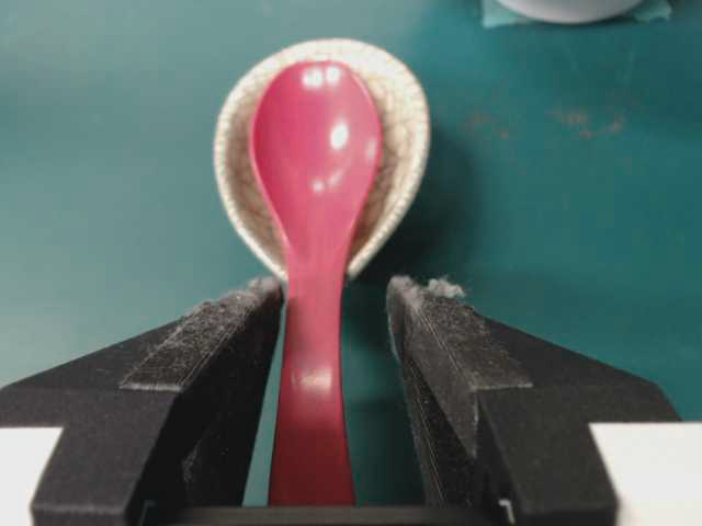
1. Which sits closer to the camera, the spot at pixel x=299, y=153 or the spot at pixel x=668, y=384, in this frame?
The spot at pixel x=668, y=384 is in front.
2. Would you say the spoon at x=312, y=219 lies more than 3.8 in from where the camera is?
yep
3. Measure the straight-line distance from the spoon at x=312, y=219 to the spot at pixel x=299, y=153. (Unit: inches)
It's about 1.0 in.
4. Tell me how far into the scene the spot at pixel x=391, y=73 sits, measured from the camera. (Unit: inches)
The depth is 8.2 in.
